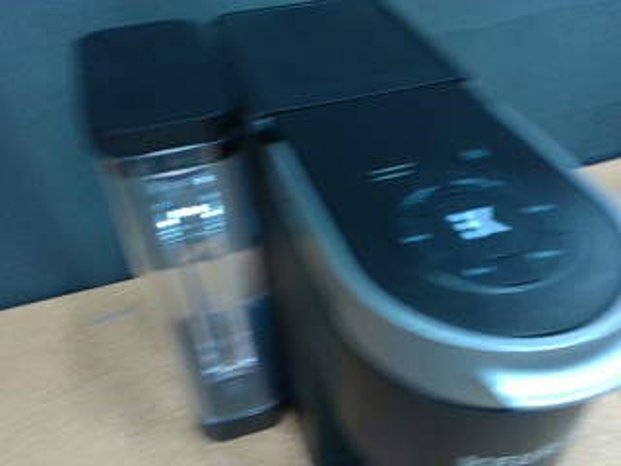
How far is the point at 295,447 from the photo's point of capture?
0.485 m

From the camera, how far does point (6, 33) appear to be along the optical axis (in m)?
0.472

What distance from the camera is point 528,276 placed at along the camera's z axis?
8.19 inches

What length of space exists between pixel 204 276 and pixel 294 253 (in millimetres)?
55

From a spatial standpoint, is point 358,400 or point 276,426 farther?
point 276,426

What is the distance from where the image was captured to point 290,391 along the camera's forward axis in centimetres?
46.2

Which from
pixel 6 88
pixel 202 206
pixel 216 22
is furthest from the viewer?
pixel 6 88

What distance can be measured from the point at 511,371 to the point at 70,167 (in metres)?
0.473

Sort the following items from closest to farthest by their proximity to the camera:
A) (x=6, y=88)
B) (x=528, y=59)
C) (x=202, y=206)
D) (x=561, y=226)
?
(x=561, y=226) < (x=202, y=206) < (x=6, y=88) < (x=528, y=59)

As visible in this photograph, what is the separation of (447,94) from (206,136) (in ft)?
0.407

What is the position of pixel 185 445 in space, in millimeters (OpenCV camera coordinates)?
(-110, 174, 488)

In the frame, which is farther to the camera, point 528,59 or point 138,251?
point 528,59

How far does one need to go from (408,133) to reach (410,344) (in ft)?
0.381

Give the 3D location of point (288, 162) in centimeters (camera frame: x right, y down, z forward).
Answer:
(-1.4, -3.1, 26.5)

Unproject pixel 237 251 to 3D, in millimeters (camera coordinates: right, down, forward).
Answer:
(-47, 11, 335)

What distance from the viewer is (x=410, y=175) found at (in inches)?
9.98

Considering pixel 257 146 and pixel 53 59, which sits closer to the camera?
pixel 257 146

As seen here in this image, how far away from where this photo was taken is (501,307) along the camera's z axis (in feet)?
0.650

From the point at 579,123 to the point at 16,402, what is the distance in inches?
27.38

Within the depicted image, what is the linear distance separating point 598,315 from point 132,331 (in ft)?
1.545

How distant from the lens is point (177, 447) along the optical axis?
488mm

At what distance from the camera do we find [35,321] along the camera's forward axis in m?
0.585

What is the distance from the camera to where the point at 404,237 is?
0.735ft
